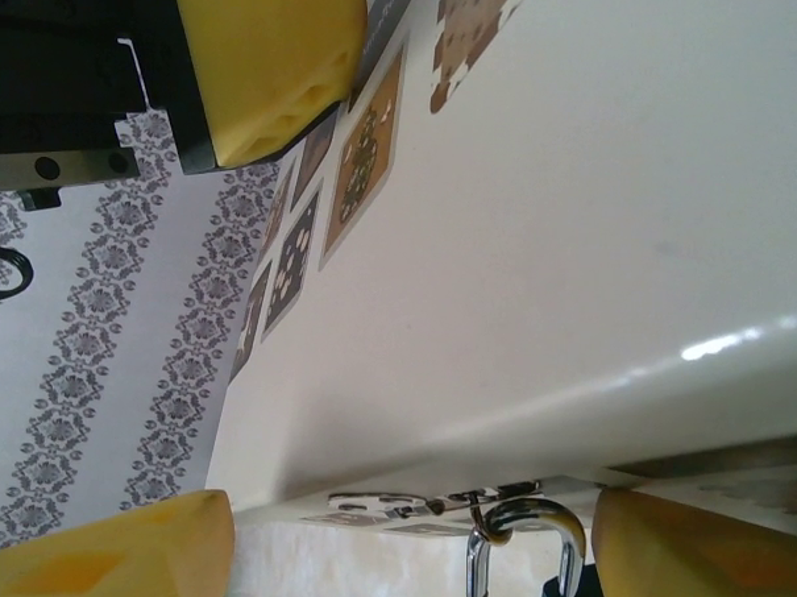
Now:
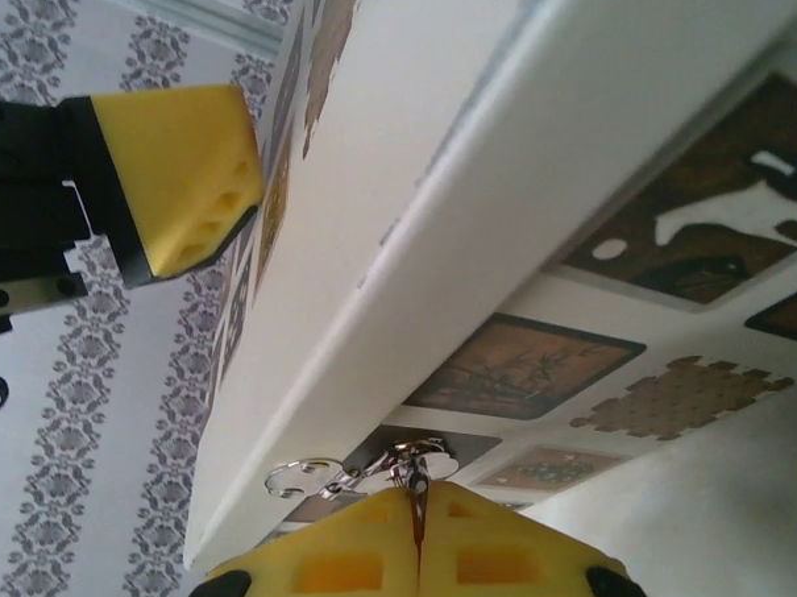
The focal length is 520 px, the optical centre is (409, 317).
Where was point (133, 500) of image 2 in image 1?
[142, 411]
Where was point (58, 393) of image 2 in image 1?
[79, 298]
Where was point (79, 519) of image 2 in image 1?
[89, 422]
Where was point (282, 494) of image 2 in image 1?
moved
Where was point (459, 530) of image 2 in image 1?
on the gripper
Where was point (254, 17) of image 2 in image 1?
out of view
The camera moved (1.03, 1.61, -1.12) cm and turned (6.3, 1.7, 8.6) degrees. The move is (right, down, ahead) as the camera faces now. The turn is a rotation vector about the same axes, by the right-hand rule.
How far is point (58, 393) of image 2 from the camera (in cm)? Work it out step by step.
Same point in image 1: (79, 298)
Lens distortion: small
Corrected for the turn = (79, 298) rotated by (-6.3, -1.7, -8.6) degrees = (60, 407)
Disparity in y = 407 - 393 = 14 px
Pixels from centre = 407 - 317 = 90 px
Depth = (focal length * move down - pixels from centre * move ahead) / disparity = (520 * 1.61 - 90 * (-1.12)) / 14 = (837.2 - (-100.8)) / 14 = 938 / 14 = 67.0 cm
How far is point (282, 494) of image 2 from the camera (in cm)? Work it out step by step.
Same point in image 1: it moved, so can't triangulate
Depth ~ 10.1 cm
